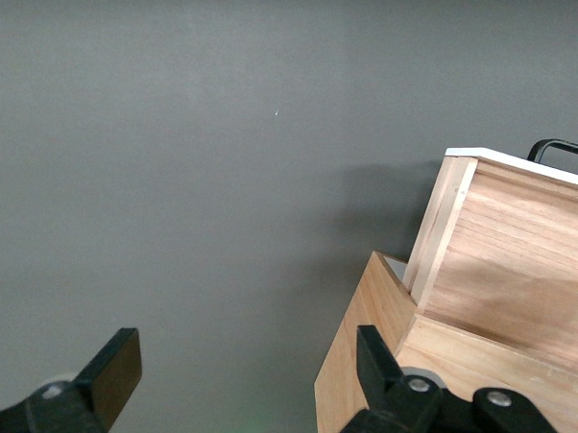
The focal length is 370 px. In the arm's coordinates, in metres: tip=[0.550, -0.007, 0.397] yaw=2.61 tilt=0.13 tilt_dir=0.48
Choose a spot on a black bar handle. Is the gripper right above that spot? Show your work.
Black bar handle: at (536, 153)
Going straight down, the gripper lands at: (285, 199)
Error right in the image ≈ 0.272 m
Error up in the image ≈ 0.070 m
Image right, in the arm's axes = (cos(yaw), sin(yaw)) = (cos(2.61), sin(2.61)) = (-0.862, 0.507)
Image up, in the arm's axes = (-sin(yaw), cos(yaw)) = (-0.507, -0.862)
Move = error right × image right + error up × image up = 0.272 × (-0.862, 0.507) + 0.070 × (-0.507, -0.862) = (-0.270, 0.078) m
Goal = tip + move = (0.550, -0.007) + (-0.270, 0.078) = (0.280, 0.071) m
Distance to move = √((-0.270)² + 0.078²) = 0.281 m
Lined up (within 0.02 m)? 0.281 ≥ 0.02, so no
